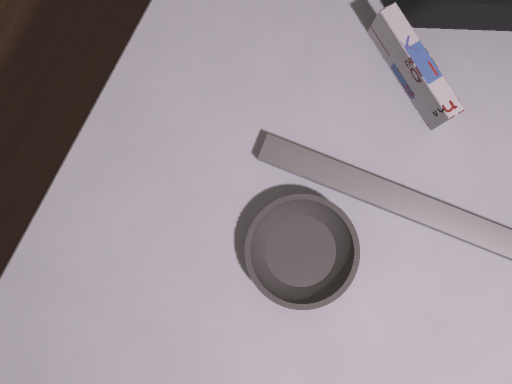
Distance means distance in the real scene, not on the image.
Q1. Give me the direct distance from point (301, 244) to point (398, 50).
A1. roughly 0.174 metres

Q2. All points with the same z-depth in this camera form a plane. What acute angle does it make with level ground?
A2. roughly 5 deg

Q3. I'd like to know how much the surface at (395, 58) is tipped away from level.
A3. roughly 90 deg

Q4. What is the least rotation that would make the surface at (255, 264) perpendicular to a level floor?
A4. roughly 34 deg

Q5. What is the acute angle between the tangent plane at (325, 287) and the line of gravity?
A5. roughly 40 deg

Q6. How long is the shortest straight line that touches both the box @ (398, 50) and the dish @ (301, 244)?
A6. roughly 0.105 metres

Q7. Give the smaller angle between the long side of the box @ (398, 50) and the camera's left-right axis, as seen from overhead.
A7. roughly 59 deg

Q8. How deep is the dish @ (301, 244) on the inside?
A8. roughly 0.017 metres

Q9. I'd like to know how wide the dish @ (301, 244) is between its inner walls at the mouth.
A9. roughly 0.082 metres

